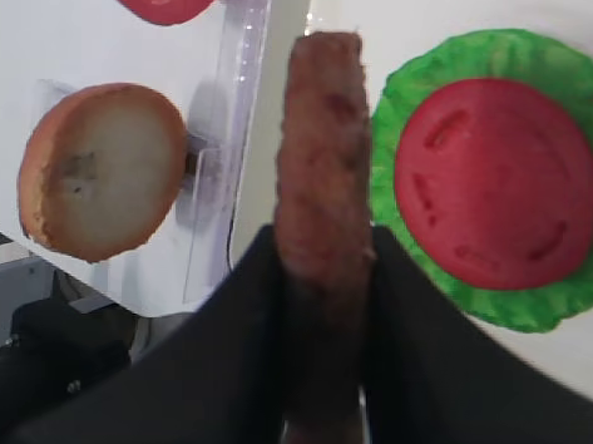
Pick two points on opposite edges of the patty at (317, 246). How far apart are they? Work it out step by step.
Real span ≈ 1.6 cm
Edge pixels: (277, 248), (371, 244)
Span in the image = √((371 − 277)² + (248 − 244)²) = 94 px
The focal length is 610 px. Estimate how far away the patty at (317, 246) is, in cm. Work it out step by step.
Distance = focal length × real span / span in the image = 610 × 1.6 / 94 = 10.4 cm
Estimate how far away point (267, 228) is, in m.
0.115
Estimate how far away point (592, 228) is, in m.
0.222
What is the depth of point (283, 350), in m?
0.100
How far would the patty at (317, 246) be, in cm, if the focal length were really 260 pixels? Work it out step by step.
Distance = focal length × real span / span in the image = 260 × 1.6 / 94 = 4.4 cm
